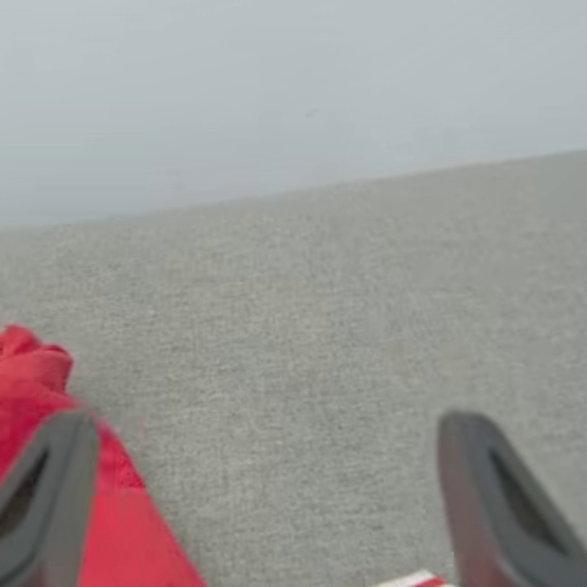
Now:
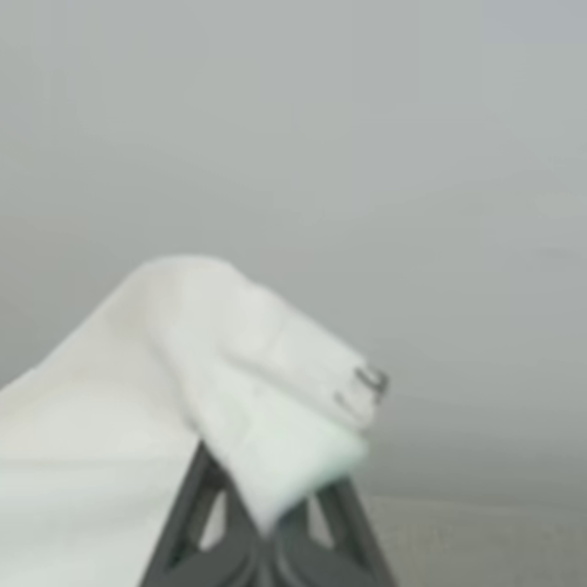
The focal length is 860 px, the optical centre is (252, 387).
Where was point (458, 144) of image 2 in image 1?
out of view
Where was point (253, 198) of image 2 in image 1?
out of view
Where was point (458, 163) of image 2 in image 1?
out of view
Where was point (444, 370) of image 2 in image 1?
[353, 114]
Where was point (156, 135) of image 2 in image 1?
out of view
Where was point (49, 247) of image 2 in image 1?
out of view
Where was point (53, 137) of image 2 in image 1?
out of view
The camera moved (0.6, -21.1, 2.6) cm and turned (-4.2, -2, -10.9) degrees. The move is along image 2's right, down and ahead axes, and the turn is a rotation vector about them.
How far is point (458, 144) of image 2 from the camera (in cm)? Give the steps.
In image 1: out of view, so can't triangulate
Depth by eye ≈ 47.6 cm
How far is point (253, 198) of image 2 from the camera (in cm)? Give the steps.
In image 1: out of view, so can't triangulate
Depth by eye ≈ 51.2 cm
